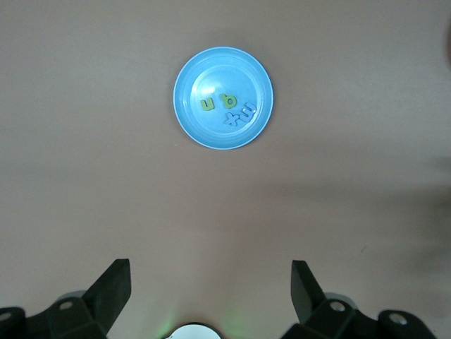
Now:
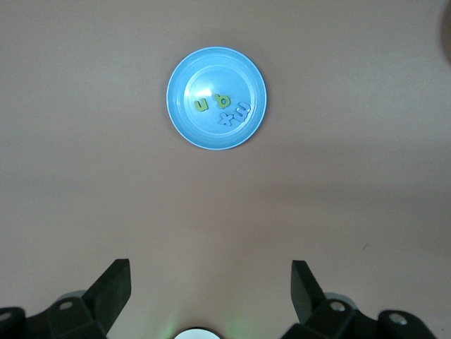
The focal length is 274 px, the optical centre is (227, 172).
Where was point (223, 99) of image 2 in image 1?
[229, 99]
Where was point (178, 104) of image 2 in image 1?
[185, 102]
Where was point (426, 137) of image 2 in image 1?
[428, 143]
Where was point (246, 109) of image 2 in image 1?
[252, 110]
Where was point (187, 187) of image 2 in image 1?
[190, 185]
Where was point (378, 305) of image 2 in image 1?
[377, 305]
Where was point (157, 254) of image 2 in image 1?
[158, 251]
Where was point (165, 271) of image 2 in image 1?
[166, 267]
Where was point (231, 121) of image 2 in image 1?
[237, 121]
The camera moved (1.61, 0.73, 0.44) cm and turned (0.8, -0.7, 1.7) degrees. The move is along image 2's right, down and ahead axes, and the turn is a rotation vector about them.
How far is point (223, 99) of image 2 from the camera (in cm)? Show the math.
Match in image 1: (229, 99)
Lens distortion: small
Corrected for the turn = (229, 99) rotated by (-0.8, 0.7, -1.7) degrees = (230, 103)
Disparity in x = 230 − 223 = 7 px, too small to triangulate
Depth ≈ 55.7 cm
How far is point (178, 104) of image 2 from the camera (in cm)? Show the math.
Match in image 1: (185, 102)
Lens distortion: small
Corrected for the turn = (185, 102) rotated by (-0.8, 0.7, -1.7) degrees = (187, 107)
Disparity in x = 187 − 178 = 9 px, too small to triangulate
Depth ≈ 55.8 cm
